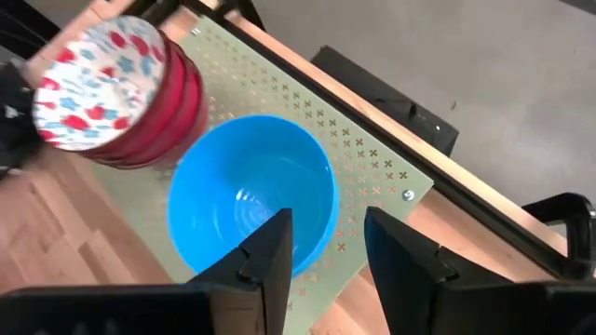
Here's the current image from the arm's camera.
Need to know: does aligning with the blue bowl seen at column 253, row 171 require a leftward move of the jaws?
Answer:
Yes
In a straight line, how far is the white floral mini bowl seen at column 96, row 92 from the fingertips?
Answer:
0.277 m, roughly.
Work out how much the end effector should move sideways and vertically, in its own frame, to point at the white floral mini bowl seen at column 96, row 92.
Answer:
Move the gripper 0.202 m left and 0.024 m up.
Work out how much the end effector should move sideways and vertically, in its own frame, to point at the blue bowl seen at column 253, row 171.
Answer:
To line the gripper up with the blue bowl seen at column 253, row 171 in its own frame, it should move 0.052 m left and 0.037 m down.
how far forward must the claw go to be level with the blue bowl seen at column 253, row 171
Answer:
The blue bowl seen at column 253, row 171 is 0.141 m ahead.
